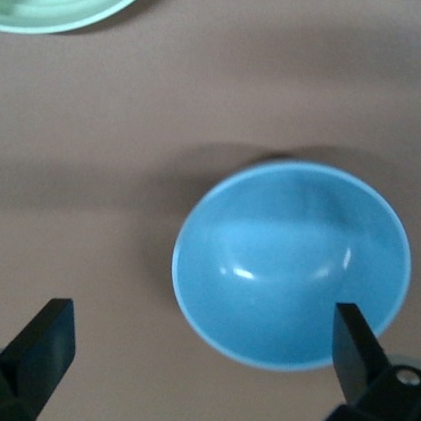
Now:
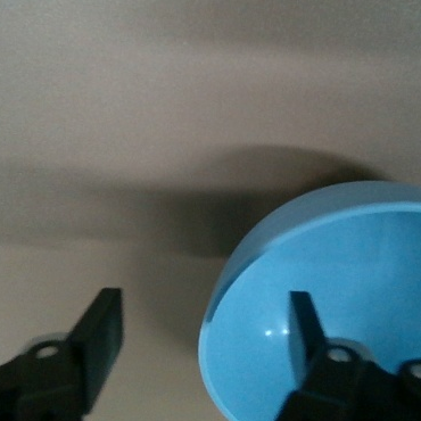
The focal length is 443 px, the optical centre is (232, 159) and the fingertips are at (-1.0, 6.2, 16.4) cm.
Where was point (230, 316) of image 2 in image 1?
[192, 252]
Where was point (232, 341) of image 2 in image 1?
[198, 272]
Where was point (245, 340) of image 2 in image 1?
[207, 274]
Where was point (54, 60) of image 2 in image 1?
[77, 91]
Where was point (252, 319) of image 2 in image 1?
[210, 259]
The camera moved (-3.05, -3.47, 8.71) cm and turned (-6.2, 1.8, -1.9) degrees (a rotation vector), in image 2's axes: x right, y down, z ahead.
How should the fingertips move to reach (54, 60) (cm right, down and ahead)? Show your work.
Match in image 1: (77, 91)
Lens distortion: small
Corrected for the turn = (77, 91) rotated by (6.2, -1.8, 1.9) degrees = (61, 34)
Shift in y = 34 - 60 = -26 px
Pixels from centre = 34 - 159 = -125 px
Depth = (focal length * move down - pixels from centre * move ahead) / shift = (443 * (-3.47) - (-125) * 8.71) / (-26) = (-1537.21 - (-1088.75)) / (-26) = -448.46 / (-26) = 17.2 cm
Right of the camera = (x - centre x) * depth / focal length = (54 - 232) * 17.2 / 443 = -6.9 cm
Down from the camera = (y - centre y) * depth / focal length = (60 - 159) * 17.2 / 443 = -3.8 cm
Offset = (right, down, depth) - fingertips = (-6.9, -3.8, 17.2) - (-1.0, 6.2, 16.4) = (-5.9, -10.0, 0.8) cm
Between the fingers? no
